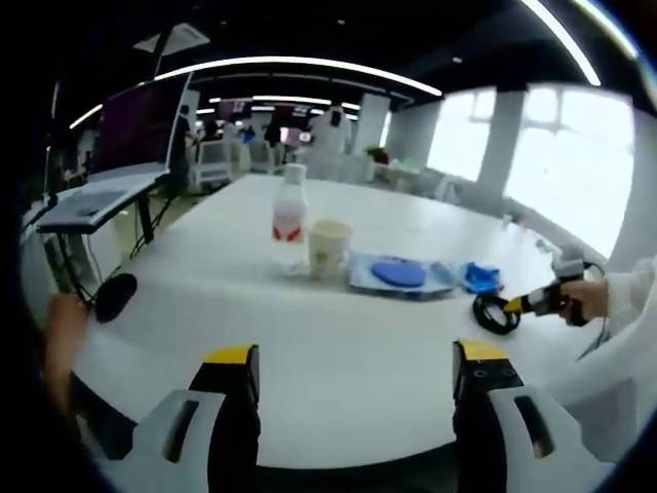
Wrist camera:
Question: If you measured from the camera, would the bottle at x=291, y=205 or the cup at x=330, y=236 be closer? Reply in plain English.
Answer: Going with the bottle.

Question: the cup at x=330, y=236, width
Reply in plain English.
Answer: Roughly 6.1 centimeters.

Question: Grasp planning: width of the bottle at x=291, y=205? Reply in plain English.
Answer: 4.8 centimeters wide.

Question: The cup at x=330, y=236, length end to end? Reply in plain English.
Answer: I'd say 10.2 centimeters.

